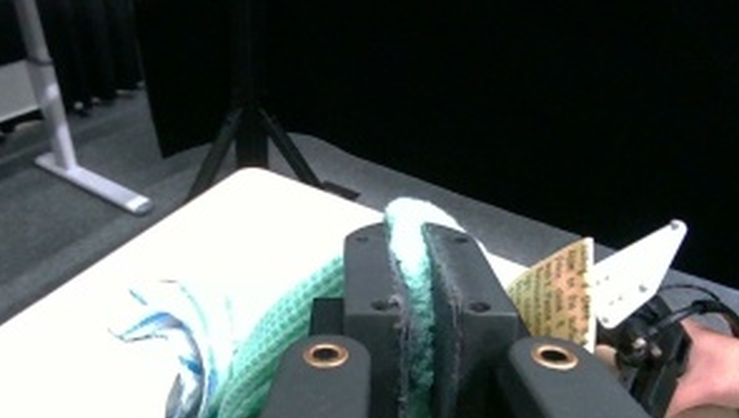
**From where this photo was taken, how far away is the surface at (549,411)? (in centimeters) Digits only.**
6.1

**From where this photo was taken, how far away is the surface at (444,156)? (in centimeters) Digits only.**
133.4

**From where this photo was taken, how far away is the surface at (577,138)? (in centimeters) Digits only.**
114.6

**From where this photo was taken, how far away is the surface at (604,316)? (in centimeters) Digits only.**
37.5

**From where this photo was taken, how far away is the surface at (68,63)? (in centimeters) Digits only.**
211.8

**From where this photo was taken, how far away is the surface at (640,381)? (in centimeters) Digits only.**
39.6

